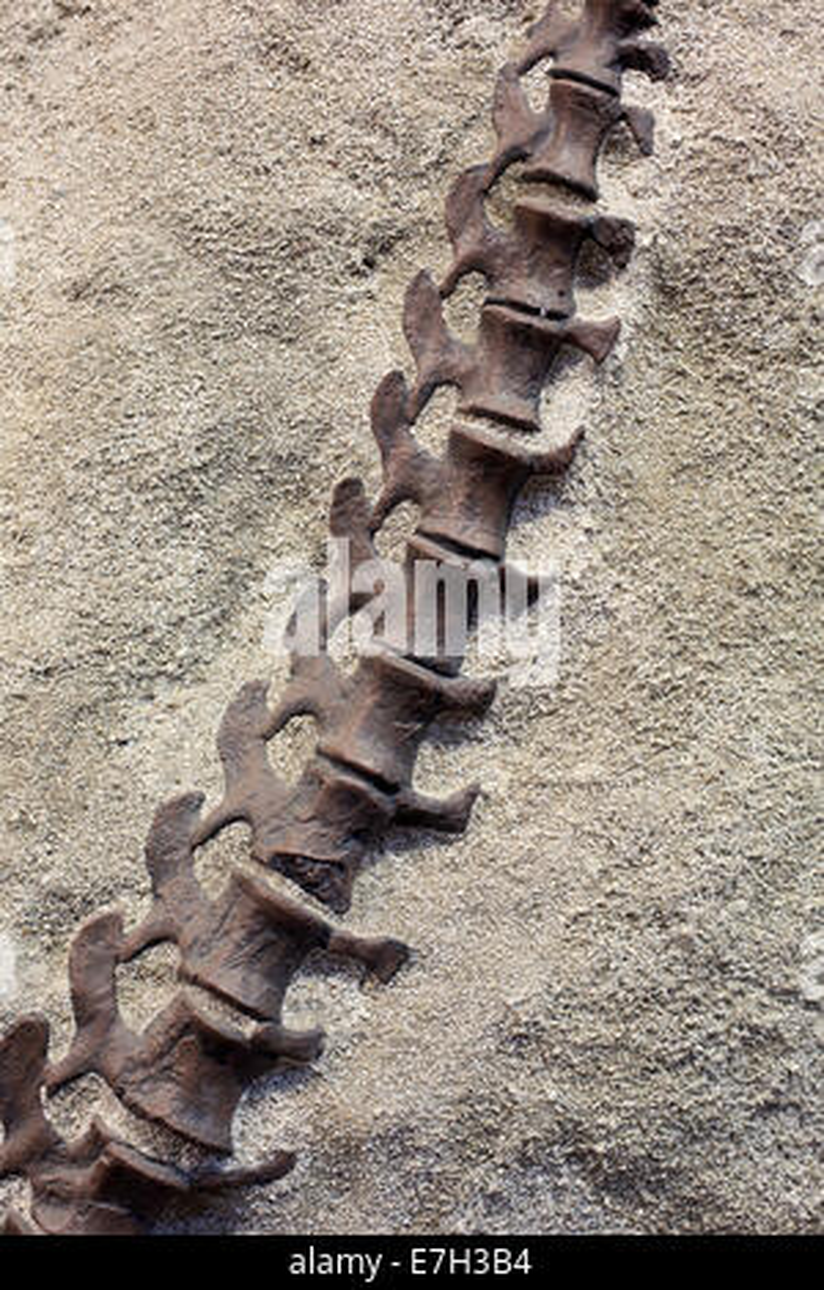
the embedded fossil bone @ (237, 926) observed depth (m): 1.53
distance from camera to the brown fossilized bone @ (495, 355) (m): 1.58
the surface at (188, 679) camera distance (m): 1.61
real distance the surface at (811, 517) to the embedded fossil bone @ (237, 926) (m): 0.41
